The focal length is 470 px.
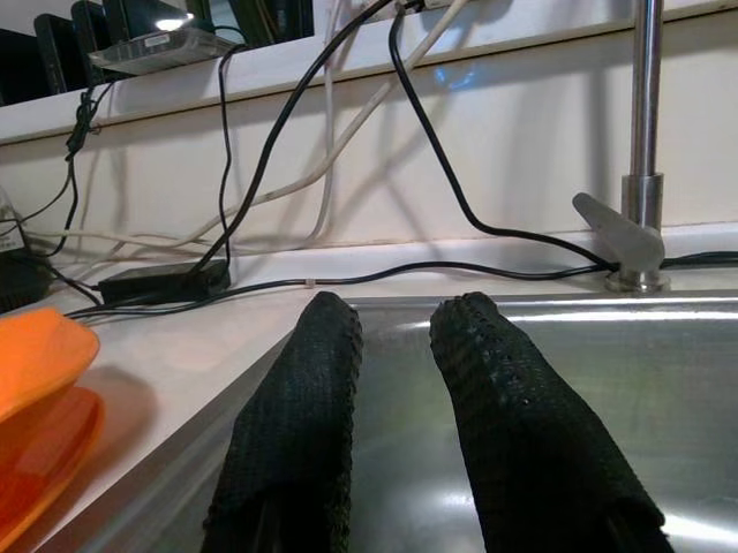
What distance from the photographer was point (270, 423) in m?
0.063

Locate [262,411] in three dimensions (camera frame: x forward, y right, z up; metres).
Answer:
(0.065, -0.015, -0.020)

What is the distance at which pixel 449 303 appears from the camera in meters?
0.100

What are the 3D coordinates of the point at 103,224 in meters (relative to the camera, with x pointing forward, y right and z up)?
(0.580, -0.341, 0.058)

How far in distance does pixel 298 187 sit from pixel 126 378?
8.34 inches

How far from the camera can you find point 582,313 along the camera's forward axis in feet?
1.098

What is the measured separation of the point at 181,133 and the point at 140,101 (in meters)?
0.051

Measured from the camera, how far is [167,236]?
1.802ft

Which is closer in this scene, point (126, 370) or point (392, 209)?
point (126, 370)

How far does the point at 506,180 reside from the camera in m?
0.431

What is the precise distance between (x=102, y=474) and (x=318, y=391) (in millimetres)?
217

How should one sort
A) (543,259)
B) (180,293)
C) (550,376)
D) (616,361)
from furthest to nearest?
(180,293) → (543,259) → (616,361) → (550,376)

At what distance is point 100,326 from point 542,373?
0.490 metres

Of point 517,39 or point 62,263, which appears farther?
point 62,263

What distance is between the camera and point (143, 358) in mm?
365

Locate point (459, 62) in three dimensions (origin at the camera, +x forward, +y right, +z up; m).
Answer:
(0.411, 0.082, 0.187)

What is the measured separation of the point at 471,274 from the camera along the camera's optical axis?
1.460ft

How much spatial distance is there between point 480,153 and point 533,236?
0.329ft

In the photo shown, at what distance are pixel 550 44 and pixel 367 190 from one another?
8.29 inches

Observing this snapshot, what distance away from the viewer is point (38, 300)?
23.37 inches

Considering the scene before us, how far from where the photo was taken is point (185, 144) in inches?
20.33

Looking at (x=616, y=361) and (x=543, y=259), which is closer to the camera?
(x=616, y=361)

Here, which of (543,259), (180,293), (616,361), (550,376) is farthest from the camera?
(180,293)
